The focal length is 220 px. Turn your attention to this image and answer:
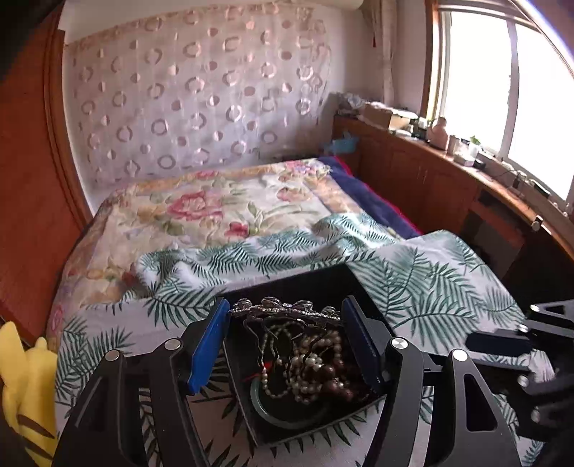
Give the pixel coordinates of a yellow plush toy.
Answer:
(25, 388)

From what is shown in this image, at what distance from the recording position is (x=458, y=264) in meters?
0.282

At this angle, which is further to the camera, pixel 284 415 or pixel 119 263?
pixel 119 263

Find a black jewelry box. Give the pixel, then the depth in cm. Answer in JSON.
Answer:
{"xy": [316, 424], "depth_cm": 13.7}

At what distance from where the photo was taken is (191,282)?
510mm

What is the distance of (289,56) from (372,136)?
979mm

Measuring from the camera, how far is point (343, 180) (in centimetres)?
114.3

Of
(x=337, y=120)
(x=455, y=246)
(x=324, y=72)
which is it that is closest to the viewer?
(x=455, y=246)

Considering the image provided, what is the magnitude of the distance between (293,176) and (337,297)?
1.036m

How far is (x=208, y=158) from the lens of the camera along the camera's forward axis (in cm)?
172.9

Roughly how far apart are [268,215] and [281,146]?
4.235 feet

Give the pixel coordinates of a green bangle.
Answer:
[276,410]

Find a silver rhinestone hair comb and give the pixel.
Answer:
[283, 307]

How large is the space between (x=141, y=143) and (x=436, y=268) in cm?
200.4

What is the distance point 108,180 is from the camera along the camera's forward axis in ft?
4.648

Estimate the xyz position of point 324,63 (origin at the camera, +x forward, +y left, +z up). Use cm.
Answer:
(146.1, -34.1, 162.5)

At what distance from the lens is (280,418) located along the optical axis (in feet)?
0.458

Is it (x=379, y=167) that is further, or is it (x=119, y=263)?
(x=379, y=167)

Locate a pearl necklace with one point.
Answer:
(309, 366)

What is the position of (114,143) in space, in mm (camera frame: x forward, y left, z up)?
(1268, 1428, 838)

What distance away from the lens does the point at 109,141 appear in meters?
1.235

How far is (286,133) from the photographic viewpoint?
1810 mm
